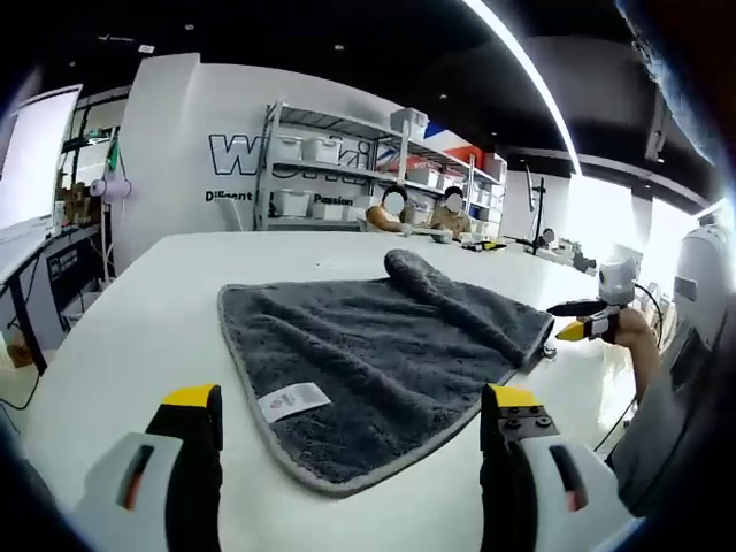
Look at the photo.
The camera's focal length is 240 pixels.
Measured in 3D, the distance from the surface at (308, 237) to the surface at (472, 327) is 76.9cm.
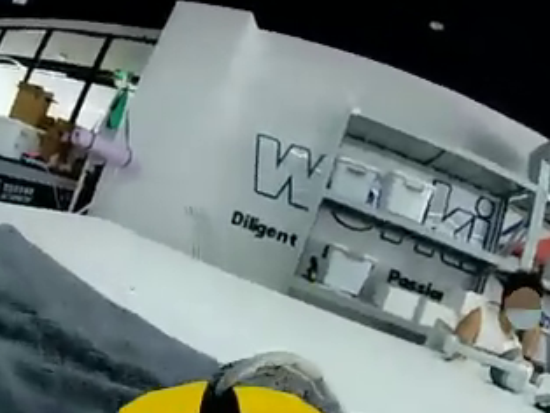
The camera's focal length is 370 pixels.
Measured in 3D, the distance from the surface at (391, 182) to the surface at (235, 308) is 164.1cm.
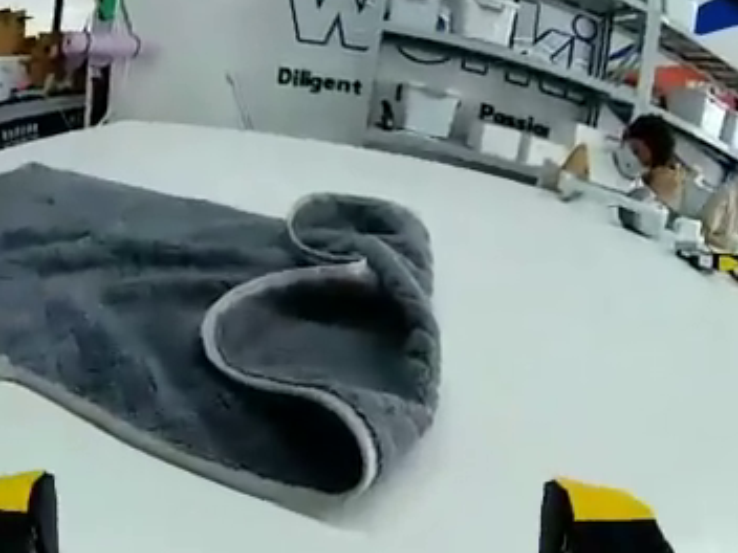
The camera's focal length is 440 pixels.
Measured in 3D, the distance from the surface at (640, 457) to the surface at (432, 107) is 220.4cm.
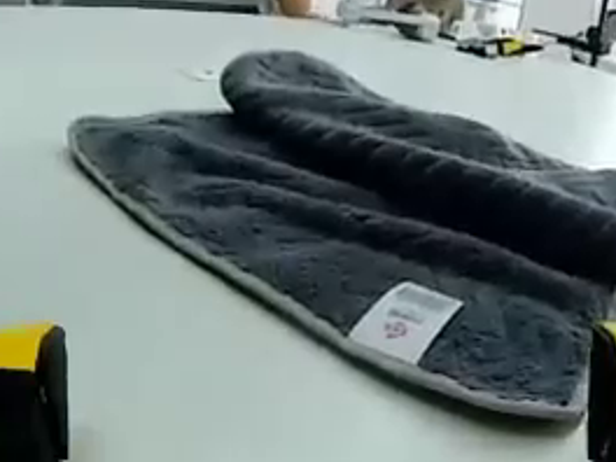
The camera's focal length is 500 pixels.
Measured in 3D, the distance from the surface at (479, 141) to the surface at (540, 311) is 14.8cm.
